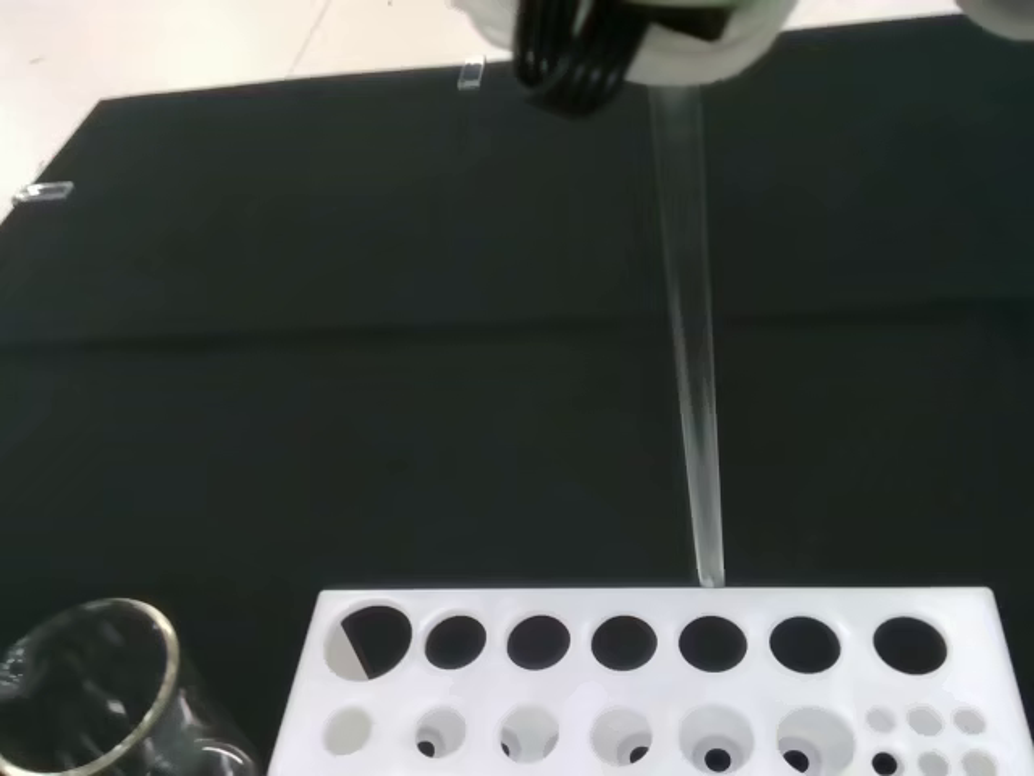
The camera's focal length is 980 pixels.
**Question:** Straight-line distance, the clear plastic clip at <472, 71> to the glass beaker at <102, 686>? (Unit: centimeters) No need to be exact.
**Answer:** 61 centimeters.

